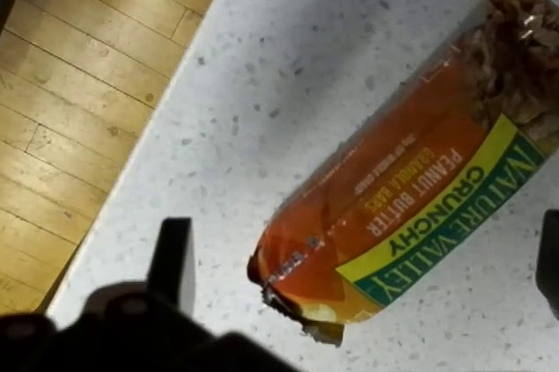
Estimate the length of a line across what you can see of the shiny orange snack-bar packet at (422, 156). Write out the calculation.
True size ≈ 4.2 cm
Endpoints: (381, 109), (480, 224)
Size in pixels = √((480 - 381)² + (224 - 109)²) = 152 px
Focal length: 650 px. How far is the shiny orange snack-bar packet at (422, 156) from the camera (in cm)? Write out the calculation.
Depth = focal length × true size / size in pixels = 650 × 4.2 / 152 = 18.0 cm
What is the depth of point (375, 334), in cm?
22.7
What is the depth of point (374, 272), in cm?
18.7
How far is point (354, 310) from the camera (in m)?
0.19
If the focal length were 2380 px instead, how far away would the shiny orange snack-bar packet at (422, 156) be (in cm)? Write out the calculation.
Depth = focal length × true size / size in pixels = 2380 × 4.2 / 152 = 65.8 cm
